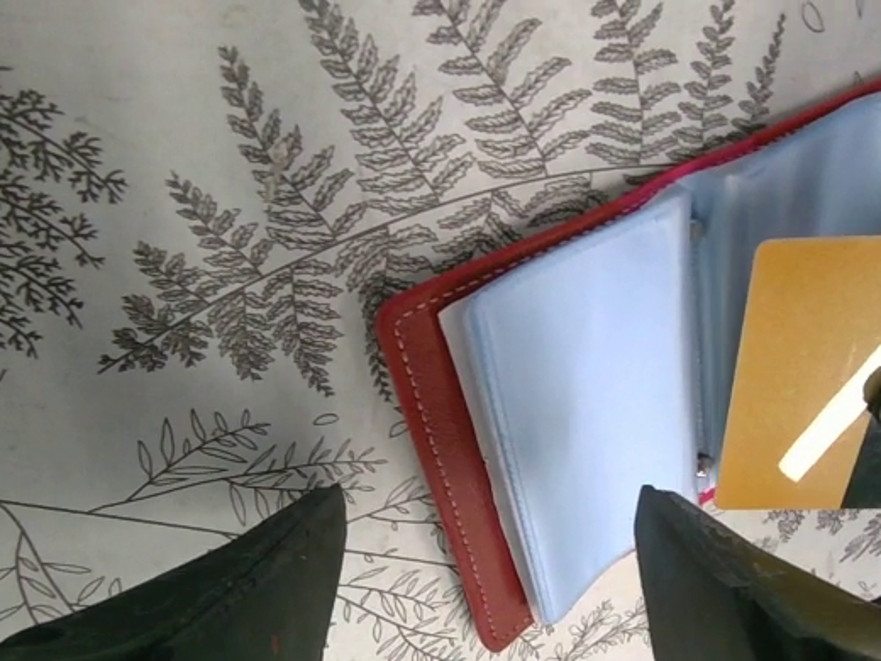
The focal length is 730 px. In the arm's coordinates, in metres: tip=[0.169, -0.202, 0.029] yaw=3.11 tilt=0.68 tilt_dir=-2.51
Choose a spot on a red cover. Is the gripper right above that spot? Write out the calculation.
Red cover: pixel (409, 331)
Spot straight below the gripper: (462, 476)
Error right in the image ≈ -0.010 m
Error up in the image ≈ 0.036 m
Image right, in the arm's axes = (cos(yaw), sin(yaw)) = (cos(3.11), sin(3.11)) = (-1.000, 0.032)
Image up, in the arm's axes = (-sin(yaw), cos(yaw)) = (-0.032, -1.000)
Move = error right × image right + error up × image up = -0.010 × (-1.000, 0.032) + 0.036 × (-0.032, -1.000) = (0.009, -0.036) m
Target = tip + move = (0.169, -0.202) + (0.009, -0.036) = (0.178, -0.238) m
Distance to move = √(0.009² + (-0.036)²) = 0.037 m
Lined up (within 0.02 m)? 0.037 ≥ 0.02, so no
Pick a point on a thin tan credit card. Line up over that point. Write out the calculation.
Thin tan credit card: pixel (858, 300)
Spot straight below the gripper: (462, 476)
Error right in the image ≈ 0.083 m
Error up in the image ≈ 0.034 m
Image right, in the arm's axes = (cos(yaw), sin(yaw)) = (cos(3.11), sin(3.11)) = (-1.000, 0.032)
Image up, in the arm's axes = (-sin(yaw), cos(yaw)) = (-0.032, -1.000)
Move = error right × image right + error up × image up = 0.083 × (-1.000, 0.032) + 0.034 × (-0.032, -1.000) = (-0.084, -0.031) m
Target = tip + move = (0.169, -0.202) + (-0.084, -0.031) = (0.085, -0.233) m
Distance to move = √((-0.084)² + (-0.031)²) = 0.090 m
Lined up before the move (within 0.02 m)? 0.090 ≥ 0.02, so no
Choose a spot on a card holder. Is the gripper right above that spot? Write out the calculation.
Card holder: pixel (544, 424)
Spot straight below the gripper: (462, 476)
Error right in the image ≈ 0.018 m
Error up in the image ≈ 0.010 m
Image right, in the arm's axes = (cos(yaw), sin(yaw)) = (cos(3.11), sin(3.11)) = (-1.000, 0.032)
Image up, in the arm's axes = (-sin(yaw), cos(yaw)) = (-0.032, -1.000)
Move = error right × image right + error up × image up = 0.018 × (-1.000, 0.032) + 0.010 × (-0.032, -1.000) = (-0.018, -0.009) m
Target = tip + move = (0.169, -0.202) + (-0.018, -0.009) = (0.151, -0.211) m
Distance to move = √((-0.018)² + (-0.009)²) = 0.02012 m
Lined up (within 0.02 m)? 0.02012 ≥ 0.02, so no
